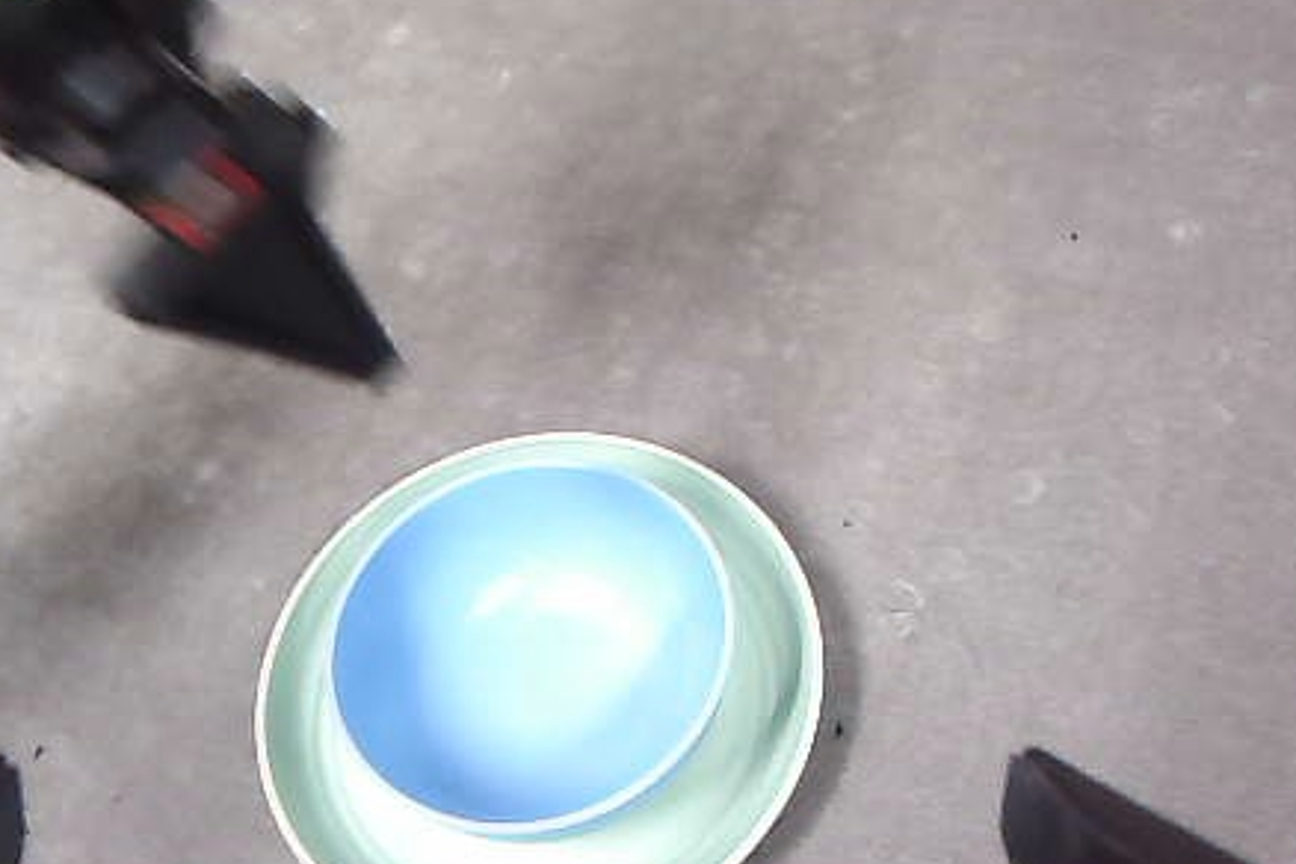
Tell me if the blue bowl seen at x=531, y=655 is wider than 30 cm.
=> No.
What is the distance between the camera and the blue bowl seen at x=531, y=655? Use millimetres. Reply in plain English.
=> The blue bowl seen at x=531, y=655 has a depth from the camera of 489 mm.
